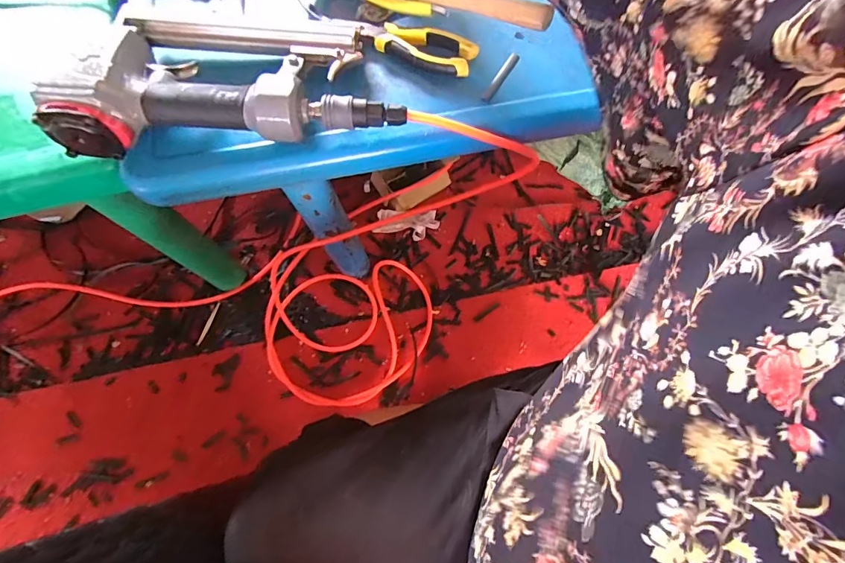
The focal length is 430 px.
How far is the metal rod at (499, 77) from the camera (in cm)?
43.4
